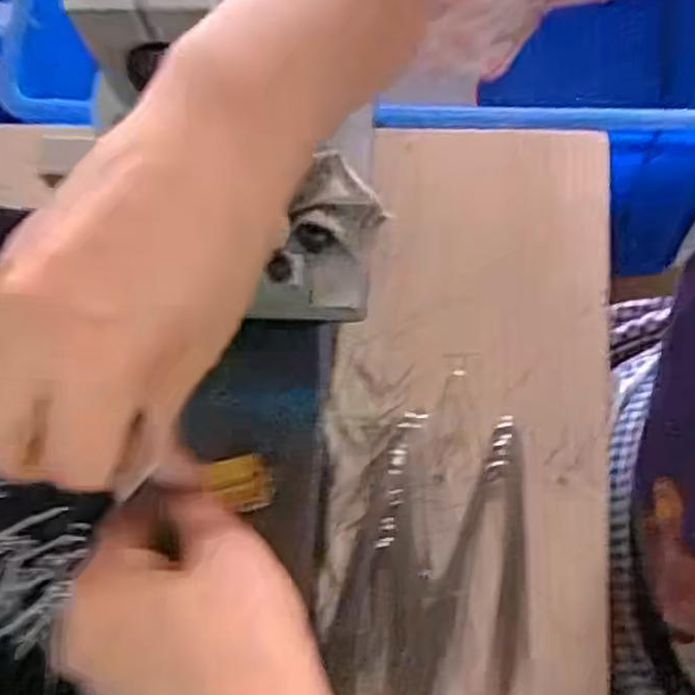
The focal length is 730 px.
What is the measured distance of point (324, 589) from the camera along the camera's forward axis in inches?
15.46

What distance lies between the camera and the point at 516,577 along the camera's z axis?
1.251ft

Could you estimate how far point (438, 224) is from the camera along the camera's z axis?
47.0cm

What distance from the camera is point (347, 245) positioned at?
1.218ft

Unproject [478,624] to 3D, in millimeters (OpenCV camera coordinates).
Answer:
(72, 151, 373)

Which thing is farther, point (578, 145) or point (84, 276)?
point (578, 145)

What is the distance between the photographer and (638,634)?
1.193 ft

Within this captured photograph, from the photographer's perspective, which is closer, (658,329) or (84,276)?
(84,276)

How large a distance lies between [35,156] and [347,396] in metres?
0.26

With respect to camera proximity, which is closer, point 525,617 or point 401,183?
point 525,617

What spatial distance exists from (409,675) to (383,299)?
0.722 ft

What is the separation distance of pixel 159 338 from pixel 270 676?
4.16 inches

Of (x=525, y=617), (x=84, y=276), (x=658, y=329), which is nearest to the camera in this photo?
(x=84, y=276)

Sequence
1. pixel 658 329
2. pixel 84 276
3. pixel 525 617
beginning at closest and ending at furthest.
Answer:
pixel 84 276
pixel 525 617
pixel 658 329

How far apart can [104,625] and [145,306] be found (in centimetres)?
9.7

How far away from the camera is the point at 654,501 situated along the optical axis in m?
0.29

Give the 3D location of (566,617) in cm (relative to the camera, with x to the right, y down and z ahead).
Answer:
(12.0, 14.8, 37.1)

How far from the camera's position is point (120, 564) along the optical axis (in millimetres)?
228

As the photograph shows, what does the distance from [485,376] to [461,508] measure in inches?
3.18

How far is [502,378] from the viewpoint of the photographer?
0.43 metres

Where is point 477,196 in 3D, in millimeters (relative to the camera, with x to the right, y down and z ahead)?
(84, -90, 477)

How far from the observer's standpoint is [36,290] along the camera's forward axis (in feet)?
0.71

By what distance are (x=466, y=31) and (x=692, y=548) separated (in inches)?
8.27
